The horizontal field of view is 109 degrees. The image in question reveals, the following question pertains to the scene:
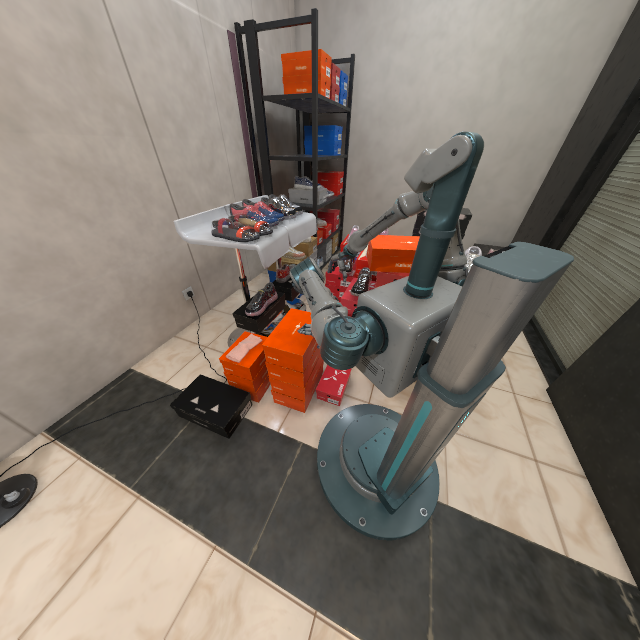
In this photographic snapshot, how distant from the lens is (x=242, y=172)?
6.527ft

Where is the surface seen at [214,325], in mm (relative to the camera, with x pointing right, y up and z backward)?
(-863, -45, -1846)

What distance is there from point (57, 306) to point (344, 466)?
5.064ft

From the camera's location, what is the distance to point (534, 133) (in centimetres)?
199.6

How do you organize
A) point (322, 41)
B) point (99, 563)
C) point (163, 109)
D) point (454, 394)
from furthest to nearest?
point (322, 41)
point (163, 109)
point (99, 563)
point (454, 394)

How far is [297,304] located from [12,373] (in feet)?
5.286

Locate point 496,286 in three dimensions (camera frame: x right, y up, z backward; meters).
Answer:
(0.259, 0.049, -0.332)

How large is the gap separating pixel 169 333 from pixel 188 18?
1938 mm

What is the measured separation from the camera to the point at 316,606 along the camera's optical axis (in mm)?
724

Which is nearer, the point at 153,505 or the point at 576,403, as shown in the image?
the point at 153,505

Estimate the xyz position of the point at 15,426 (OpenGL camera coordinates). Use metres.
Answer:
(-1.427, -0.499, -1.058)

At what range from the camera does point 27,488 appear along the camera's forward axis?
938 millimetres

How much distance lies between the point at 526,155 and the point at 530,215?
0.535 metres

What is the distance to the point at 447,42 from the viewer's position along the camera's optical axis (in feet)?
6.214

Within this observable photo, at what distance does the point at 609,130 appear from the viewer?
1.485 metres

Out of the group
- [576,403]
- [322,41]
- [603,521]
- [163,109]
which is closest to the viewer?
[603,521]

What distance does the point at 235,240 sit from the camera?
1088 mm

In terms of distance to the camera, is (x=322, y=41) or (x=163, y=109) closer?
(x=163, y=109)

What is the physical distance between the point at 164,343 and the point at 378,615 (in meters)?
1.812

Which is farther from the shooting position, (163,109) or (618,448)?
(163,109)

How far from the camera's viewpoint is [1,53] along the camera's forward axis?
807 mm

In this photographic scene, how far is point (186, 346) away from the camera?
5.415 feet

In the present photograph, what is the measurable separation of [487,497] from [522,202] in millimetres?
2695
